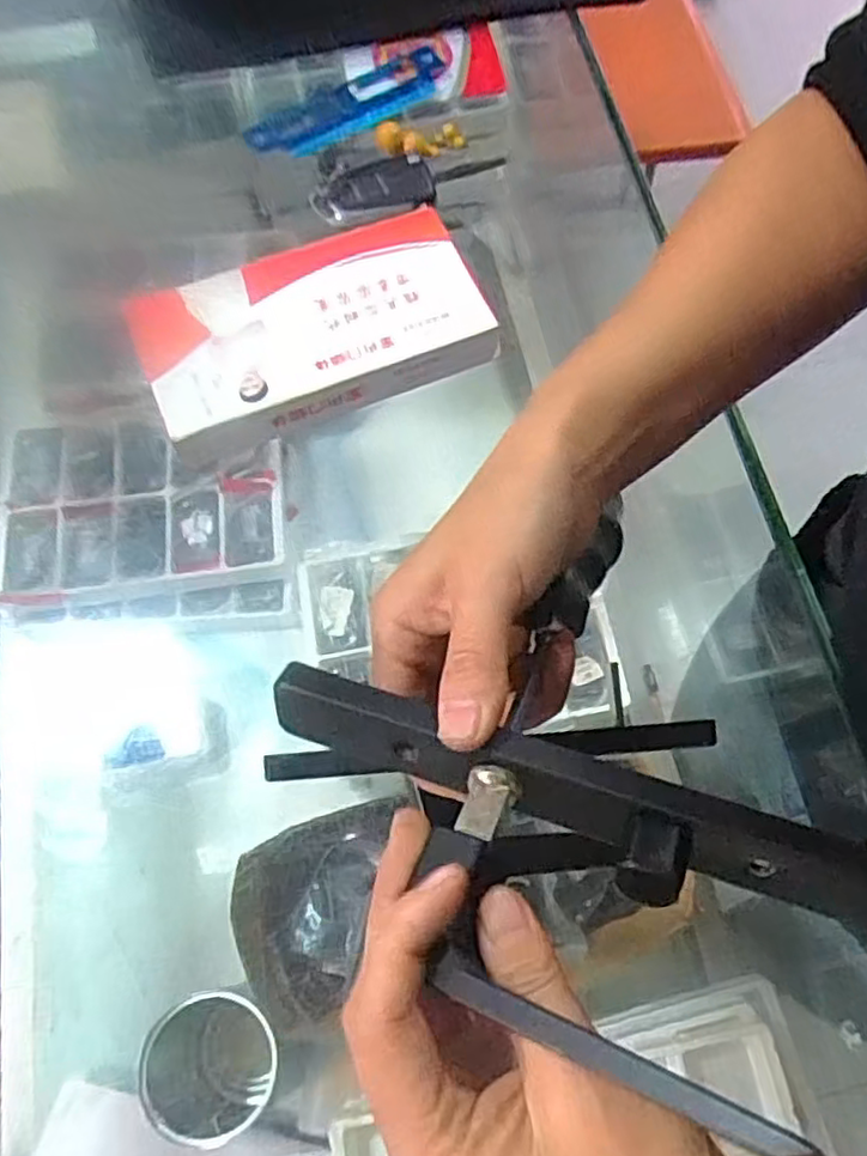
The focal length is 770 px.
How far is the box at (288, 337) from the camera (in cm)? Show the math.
Endpoints: (150, 390), (469, 269)
True span ≈ 17.7 cm
Span in the image = sqrt((469 - 150)^2 + (390 - 269)^2) = 341 px
Depth = focal length * true span / span in the image = 770 * 17.7 / 341 = 40.0 cm
